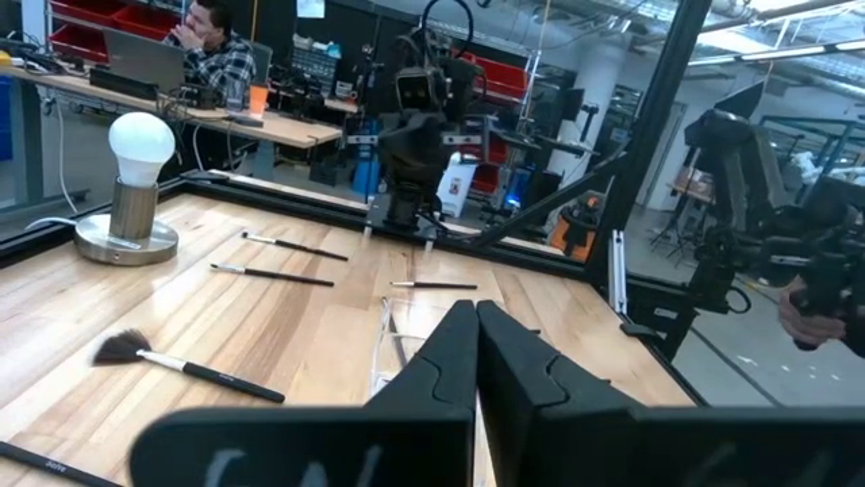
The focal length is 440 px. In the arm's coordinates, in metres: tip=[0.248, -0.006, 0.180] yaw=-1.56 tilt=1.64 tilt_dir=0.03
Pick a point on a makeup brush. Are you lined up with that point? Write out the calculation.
Makeup brush: pixel (125, 349)
Going straight down, the gripper lands: below the picture
Gap right in the picture: about -0.219 m
Gap up in the picture: about 0.210 m
Picture right, in the arm's axes = (cos(yaw), sin(yaw)) = (cos(-1.56), sin(-1.56)) = (0.011, -1.000)
Picture up, in the arm's axes = (-sin(yaw), cos(yaw)) = (1.000, 0.011)
Move = gap right * picture right + gap up * picture up = -0.219 * (0.011, -1.000) + 0.210 * (1.000, 0.011) = (0.208, 0.221) m
Goal = tip + move = (0.248, -0.006) + (0.208, 0.221) = (0.456, 0.215) m
Distance to move = sqrt(0.208^2 + 0.221^2) = 0.303 m
Lined up (within 0.02 m)? 0.303 >= 0.02, so no
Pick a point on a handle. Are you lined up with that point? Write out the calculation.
Handle: pixel (193, 369)
Going straight down, the gripper lands: below the picture
Gap right in the picture: about -0.159 m
Gap up in the picture: about 0.202 m
Picture right, in the arm's axes = (cos(yaw), sin(yaw)) = (cos(-1.56), sin(-1.56)) = (0.011, -1.000)
Picture up, in the arm's axes = (-sin(yaw), cos(yaw)) = (1.000, 0.011)
Move = gap right * picture right + gap up * picture up = -0.159 * (0.011, -1.000) + 0.202 * (1.000, 0.011) = (0.200, 0.161) m
Goal = tip + move = (0.248, -0.006) + (0.200, 0.161) = (0.448, 0.155) m
Distance to move = sqrt(0.200^2 + 0.161^2) = 0.257 m
Lined up (within 0.02 m)? 0.257 >= 0.02, so no
